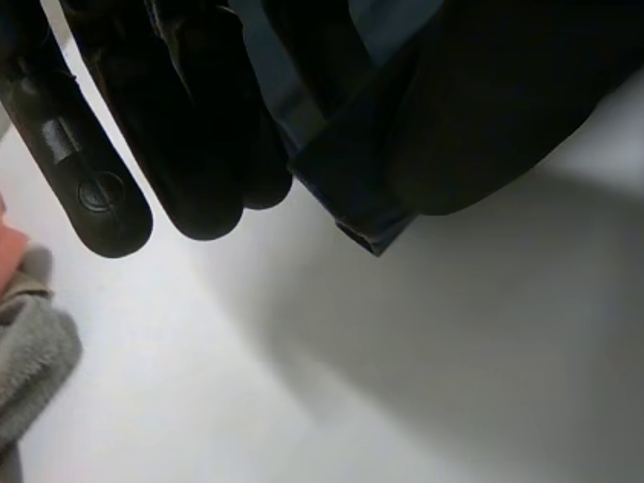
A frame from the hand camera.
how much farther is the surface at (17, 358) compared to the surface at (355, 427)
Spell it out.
eight centimetres
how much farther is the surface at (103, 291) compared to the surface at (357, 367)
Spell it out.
eleven centimetres
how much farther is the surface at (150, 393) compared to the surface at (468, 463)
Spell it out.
eight centimetres
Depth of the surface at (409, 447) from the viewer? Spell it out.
sixteen centimetres
